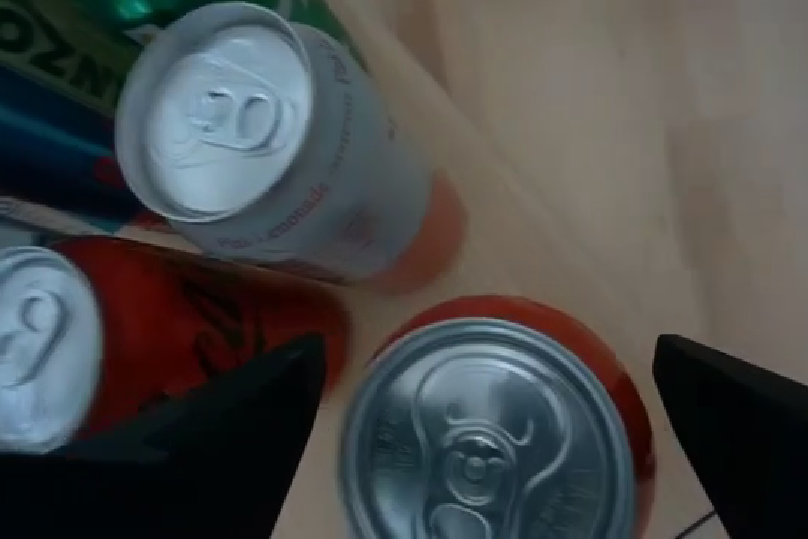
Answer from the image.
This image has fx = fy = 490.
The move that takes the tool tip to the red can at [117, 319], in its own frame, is nine centimetres left, one centimetre up and one centimetre forward.
